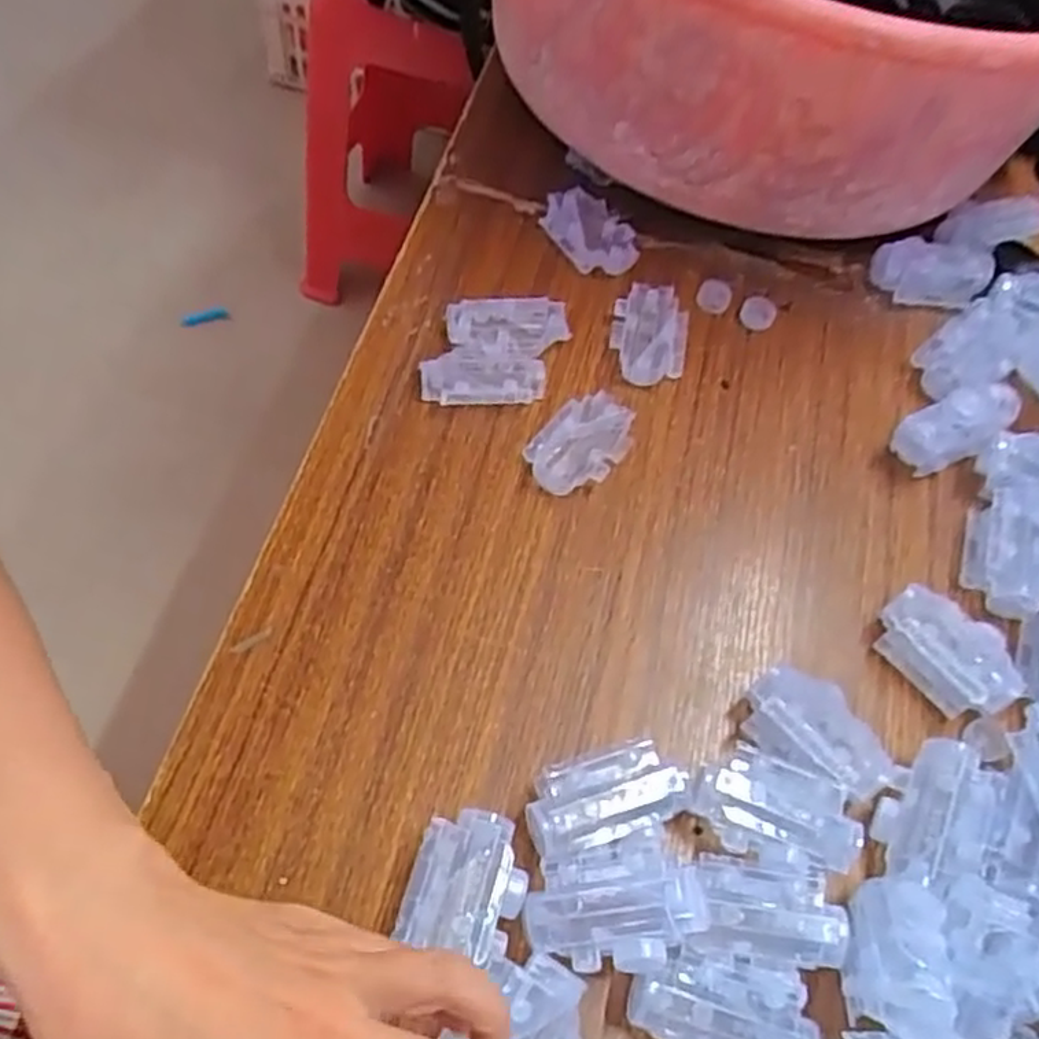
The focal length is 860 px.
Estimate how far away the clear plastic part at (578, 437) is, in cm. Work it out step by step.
Opposite edges: (622, 403), (540, 489)
True size ≈ 6.5 cm
Size in pixels = sqrt((622 - 540)^2 + (489 - 403)^2) = 119 px
Distance from the camera = focal length * true size / size in pixels = 860 * 6.5 / 119 = 47.0 cm
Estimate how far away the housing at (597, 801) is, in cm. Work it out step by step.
Opposite edges: (526, 823), (688, 772)
True size ≈ 7.3 cm
Size in pixels = sqrt((688 - 526)^2 + (823 - 772)^2) = 170 px
Distance from the camera = focal length * true size / size in pixels = 860 * 7.3 / 170 = 36.9 cm
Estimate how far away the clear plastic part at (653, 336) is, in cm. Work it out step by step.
Opposite edges: (644, 284), (644, 389)
True size ≈ 6.2 cm
Size in pixels = 389 - 284 = 105 px
Distance from the camera = focal length * true size / size in pixels = 860 * 6.2 / 105 = 50.8 cm
